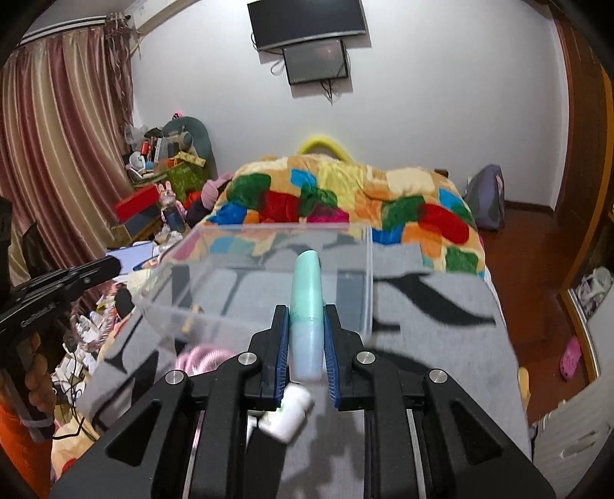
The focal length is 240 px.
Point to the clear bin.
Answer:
[268,268]

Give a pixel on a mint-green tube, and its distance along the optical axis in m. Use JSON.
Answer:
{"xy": [306, 303], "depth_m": 0.123}

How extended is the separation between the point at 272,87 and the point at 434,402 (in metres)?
1.792

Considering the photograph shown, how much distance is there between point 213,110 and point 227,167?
509mm

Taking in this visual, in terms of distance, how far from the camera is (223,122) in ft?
5.132

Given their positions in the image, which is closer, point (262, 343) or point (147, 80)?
point (262, 343)

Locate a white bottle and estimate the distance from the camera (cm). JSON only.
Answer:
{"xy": [288, 416], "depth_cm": 15.7}

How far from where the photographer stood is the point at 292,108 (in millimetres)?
1429

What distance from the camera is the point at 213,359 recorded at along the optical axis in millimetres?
210

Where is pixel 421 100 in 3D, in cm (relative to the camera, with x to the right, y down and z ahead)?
(79.1, -102.0, 117.1)

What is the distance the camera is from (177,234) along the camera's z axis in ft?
3.369

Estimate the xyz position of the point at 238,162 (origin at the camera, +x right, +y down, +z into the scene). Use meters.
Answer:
(-0.514, -0.748, 1.773)

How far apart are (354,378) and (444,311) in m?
0.228

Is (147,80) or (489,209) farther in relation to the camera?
(147,80)

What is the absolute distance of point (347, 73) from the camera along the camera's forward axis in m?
1.141

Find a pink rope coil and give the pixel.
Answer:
(200,357)

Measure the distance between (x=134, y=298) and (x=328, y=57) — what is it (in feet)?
5.198

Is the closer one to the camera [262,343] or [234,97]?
[262,343]

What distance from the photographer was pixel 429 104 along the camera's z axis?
1166 millimetres

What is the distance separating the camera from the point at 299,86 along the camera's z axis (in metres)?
1.314

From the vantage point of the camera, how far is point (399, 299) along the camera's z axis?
10.56 inches
